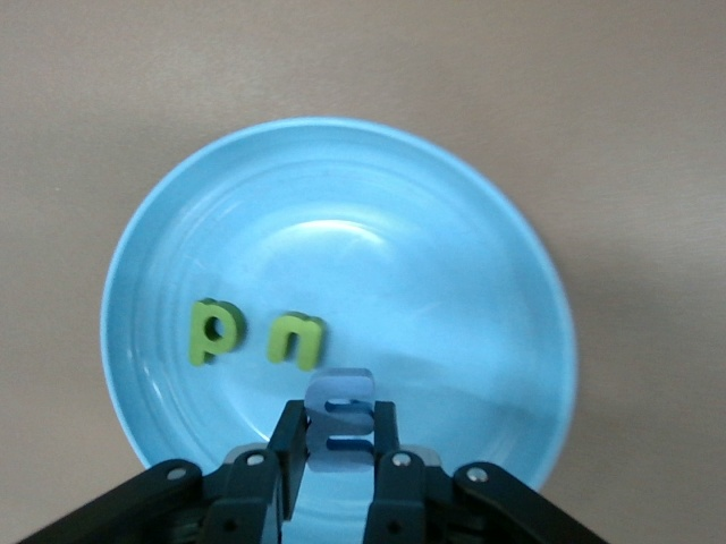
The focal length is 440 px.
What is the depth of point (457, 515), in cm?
10.6
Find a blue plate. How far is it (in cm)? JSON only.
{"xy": [348, 223], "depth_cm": 19.0}
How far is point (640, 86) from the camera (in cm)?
16.9
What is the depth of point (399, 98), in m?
0.183
